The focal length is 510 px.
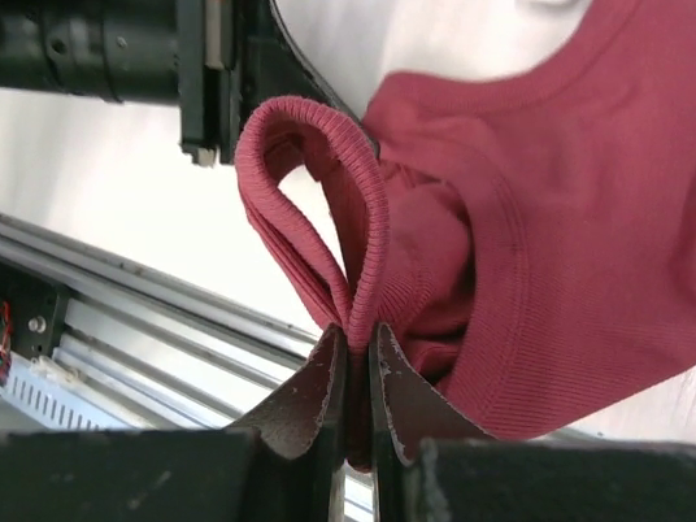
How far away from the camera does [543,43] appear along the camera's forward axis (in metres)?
0.258

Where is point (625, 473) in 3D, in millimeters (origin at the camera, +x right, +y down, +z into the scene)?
(18, 14, 32)

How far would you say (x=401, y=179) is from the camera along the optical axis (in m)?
0.270

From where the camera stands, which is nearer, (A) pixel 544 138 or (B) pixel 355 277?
(B) pixel 355 277

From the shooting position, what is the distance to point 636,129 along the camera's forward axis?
222 mm

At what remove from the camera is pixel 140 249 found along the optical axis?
1.276 feet

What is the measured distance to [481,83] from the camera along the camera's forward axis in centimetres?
26.7

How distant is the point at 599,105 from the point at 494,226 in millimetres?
79

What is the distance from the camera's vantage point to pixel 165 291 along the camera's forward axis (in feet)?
1.233

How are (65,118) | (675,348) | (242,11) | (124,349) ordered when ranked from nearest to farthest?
(675,348) → (242,11) → (124,349) → (65,118)

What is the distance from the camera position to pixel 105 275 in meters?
0.406

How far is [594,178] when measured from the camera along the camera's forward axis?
226mm

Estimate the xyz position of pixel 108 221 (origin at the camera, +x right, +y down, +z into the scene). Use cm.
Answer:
(-18.8, -3.1, 40.8)

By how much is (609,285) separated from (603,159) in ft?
0.191

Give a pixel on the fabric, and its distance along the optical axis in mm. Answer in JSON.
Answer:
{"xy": [359, 340], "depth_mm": 121}

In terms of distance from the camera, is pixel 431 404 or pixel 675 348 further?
pixel 675 348

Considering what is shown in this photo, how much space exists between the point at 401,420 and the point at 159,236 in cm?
33.7

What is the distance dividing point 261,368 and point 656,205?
0.796 ft

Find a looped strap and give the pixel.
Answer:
(322, 198)
